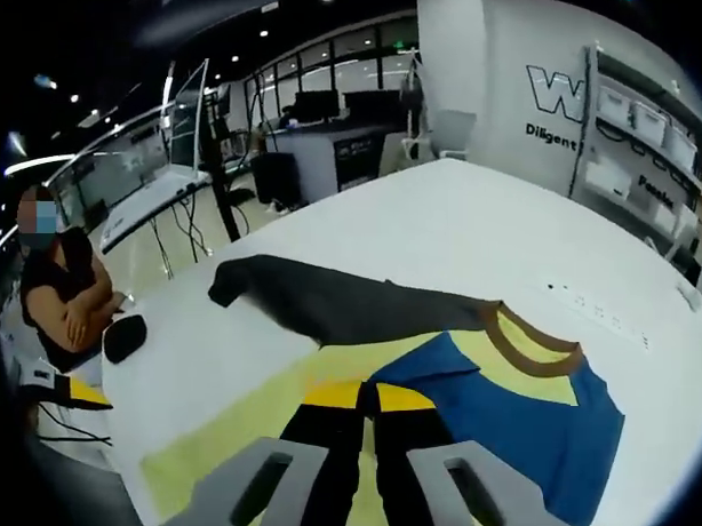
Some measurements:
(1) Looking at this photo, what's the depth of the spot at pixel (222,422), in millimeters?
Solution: 166mm.
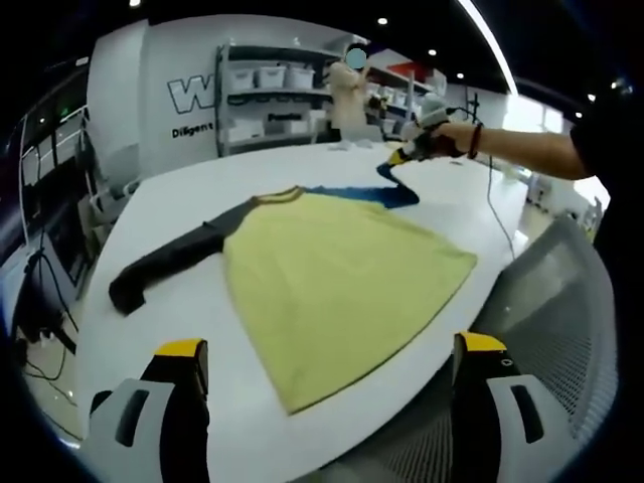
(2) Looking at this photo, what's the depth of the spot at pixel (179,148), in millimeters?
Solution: 1922mm.
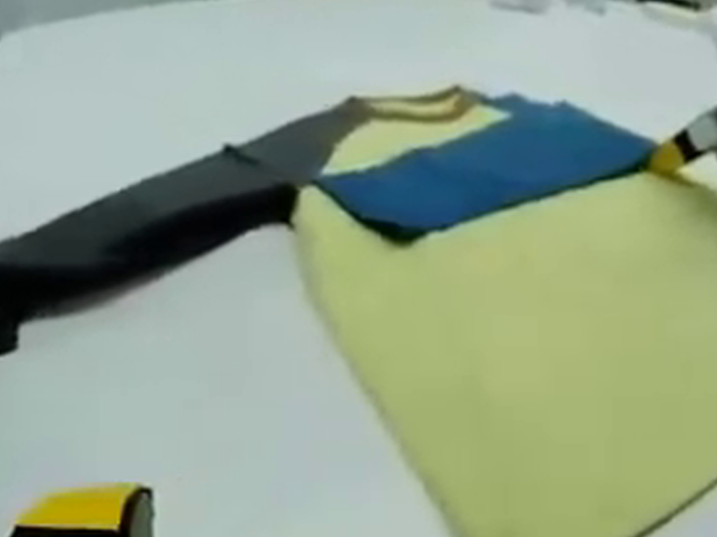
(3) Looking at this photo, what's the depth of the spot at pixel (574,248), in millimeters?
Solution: 331mm.
